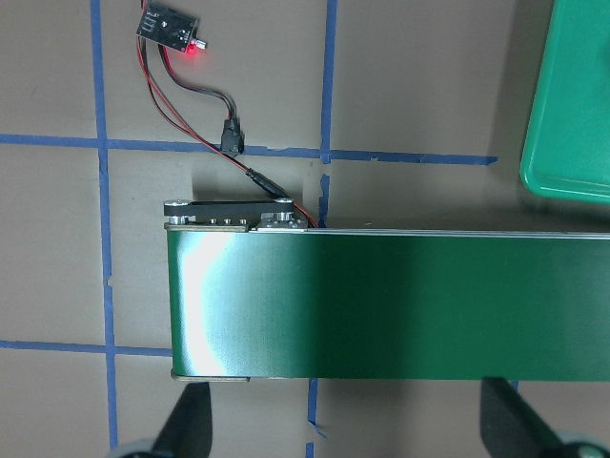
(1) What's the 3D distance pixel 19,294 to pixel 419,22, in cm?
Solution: Around 53.1 cm.
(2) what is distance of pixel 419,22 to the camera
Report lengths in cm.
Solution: Roughly 44.8 cm.
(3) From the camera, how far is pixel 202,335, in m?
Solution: Roughly 0.435 m from the viewpoint.
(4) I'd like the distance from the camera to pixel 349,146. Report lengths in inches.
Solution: I'd say 18.6 in.
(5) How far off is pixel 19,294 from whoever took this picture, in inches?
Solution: Somewhere near 19.9 in.
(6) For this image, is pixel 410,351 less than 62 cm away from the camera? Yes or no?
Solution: yes
